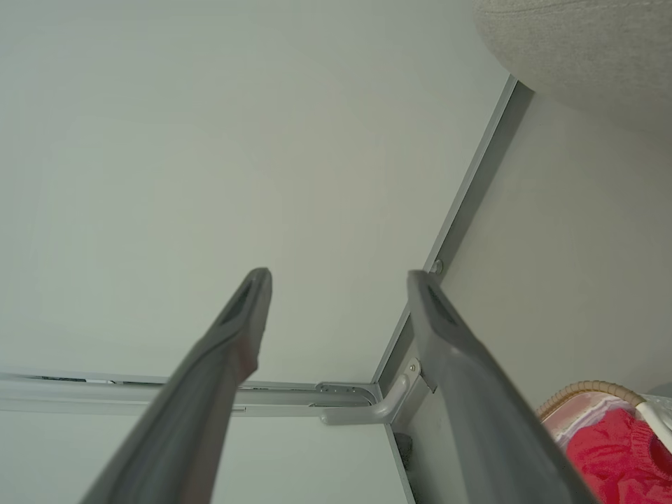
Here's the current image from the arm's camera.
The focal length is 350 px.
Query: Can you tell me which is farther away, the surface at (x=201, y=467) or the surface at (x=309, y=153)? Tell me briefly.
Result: The surface at (x=309, y=153) is further.
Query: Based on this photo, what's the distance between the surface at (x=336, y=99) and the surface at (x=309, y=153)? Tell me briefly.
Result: My estimate is 104 mm.
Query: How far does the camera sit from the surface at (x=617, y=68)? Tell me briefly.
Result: Estimated at 209 mm.
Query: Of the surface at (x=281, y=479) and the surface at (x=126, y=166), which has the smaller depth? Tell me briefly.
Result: The surface at (x=126, y=166) is closer.
